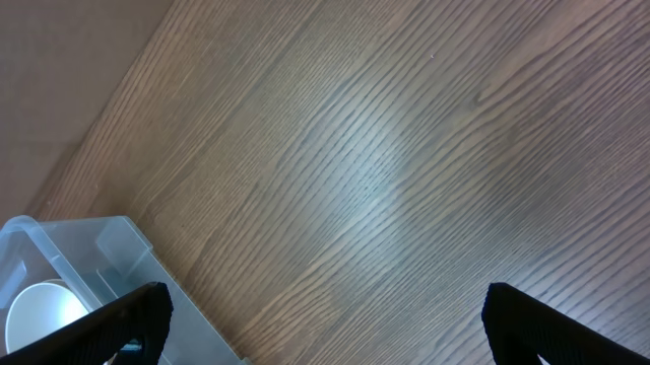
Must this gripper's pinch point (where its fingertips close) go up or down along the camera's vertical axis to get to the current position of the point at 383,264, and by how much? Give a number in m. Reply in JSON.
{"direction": "down", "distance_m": 0.062}

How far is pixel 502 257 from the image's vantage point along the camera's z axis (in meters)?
0.35

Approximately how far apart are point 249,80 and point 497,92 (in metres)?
0.28

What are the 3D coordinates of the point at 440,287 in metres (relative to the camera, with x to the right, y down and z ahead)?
(0.133, 0.120, 0.370)

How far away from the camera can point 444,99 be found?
0.35 m

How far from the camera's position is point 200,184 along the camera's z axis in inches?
17.57

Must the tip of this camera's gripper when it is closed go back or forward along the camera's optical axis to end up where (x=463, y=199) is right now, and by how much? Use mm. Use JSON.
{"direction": "forward", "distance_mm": 261}

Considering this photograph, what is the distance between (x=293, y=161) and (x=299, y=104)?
69 millimetres

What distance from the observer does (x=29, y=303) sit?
42.2cm

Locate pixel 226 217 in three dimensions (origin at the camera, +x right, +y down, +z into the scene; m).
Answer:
(-0.127, 0.048, 0.439)

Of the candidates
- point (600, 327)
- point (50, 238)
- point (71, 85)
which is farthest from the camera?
point (71, 85)

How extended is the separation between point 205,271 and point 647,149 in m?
0.51

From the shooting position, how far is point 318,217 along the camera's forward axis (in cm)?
40.3

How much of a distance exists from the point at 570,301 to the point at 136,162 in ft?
1.84

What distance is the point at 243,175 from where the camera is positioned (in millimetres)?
427

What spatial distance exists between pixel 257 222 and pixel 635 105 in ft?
1.36

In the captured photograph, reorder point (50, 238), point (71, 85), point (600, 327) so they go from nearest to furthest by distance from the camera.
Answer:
1. point (600, 327)
2. point (50, 238)
3. point (71, 85)

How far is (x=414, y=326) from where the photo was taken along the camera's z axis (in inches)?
14.99

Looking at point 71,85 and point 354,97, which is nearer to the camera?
point 354,97

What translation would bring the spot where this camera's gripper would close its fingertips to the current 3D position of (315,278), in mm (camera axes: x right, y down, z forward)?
(-8, 86, 316)

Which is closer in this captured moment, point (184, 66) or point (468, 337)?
point (468, 337)

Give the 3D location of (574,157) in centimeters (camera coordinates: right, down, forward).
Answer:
(25.0, -2.3, 32.4)

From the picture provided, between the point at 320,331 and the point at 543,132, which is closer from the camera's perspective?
the point at 543,132

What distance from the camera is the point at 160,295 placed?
9.2 centimetres

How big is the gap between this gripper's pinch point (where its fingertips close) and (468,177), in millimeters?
305

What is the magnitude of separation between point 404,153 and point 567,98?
16.5 centimetres

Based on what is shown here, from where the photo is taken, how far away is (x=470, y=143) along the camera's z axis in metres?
0.35
